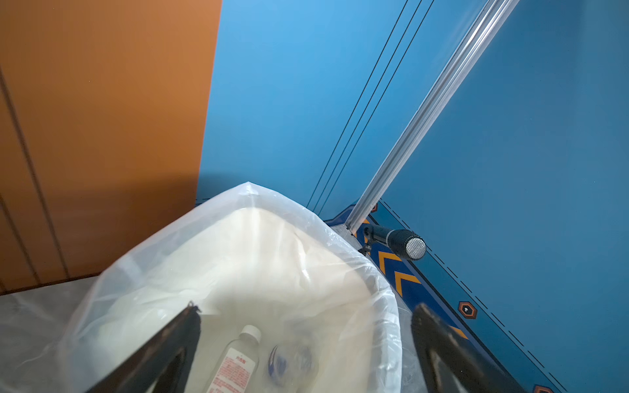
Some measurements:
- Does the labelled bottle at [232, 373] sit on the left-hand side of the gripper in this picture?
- Yep
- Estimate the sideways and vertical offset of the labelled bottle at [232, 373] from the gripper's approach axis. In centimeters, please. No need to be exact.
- 11 centimeters left; 28 centimeters down
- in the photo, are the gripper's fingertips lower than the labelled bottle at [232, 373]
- Nope
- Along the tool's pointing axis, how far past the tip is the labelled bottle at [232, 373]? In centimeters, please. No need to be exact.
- 12 centimeters
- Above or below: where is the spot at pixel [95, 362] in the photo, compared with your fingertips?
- Below
